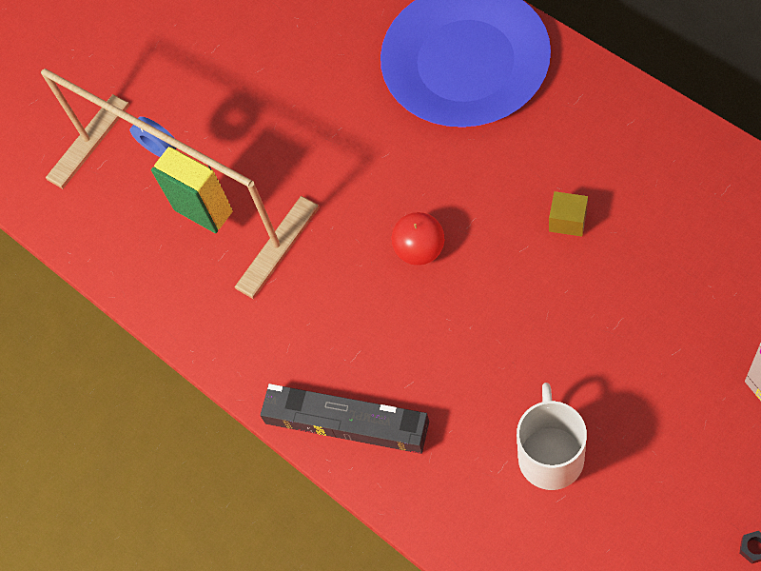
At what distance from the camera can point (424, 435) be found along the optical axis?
1610 millimetres

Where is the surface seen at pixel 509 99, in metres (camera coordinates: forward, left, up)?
(1.798, -0.181, 0.261)

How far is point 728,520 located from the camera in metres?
1.538

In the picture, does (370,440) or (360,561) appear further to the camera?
(360,561)

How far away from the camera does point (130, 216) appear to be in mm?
1807

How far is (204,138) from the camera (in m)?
1.846

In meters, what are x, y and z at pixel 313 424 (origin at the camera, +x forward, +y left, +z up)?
(1.609, 0.084, -0.175)

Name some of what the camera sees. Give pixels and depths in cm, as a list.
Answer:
- box (345, 418): 160.8 cm
- block (568, 213): 168.3 cm

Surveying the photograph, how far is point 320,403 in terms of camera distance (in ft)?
5.315

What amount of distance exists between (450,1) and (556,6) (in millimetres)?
339

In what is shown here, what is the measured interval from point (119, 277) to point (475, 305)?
493mm

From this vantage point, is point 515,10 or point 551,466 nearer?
point 551,466

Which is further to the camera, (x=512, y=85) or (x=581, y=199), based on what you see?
(x=512, y=85)

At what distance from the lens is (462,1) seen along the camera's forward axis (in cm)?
187.5

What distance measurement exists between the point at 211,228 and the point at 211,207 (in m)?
0.046

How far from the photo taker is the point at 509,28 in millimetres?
1853

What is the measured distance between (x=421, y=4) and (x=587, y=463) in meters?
0.721

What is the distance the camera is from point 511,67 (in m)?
1.830
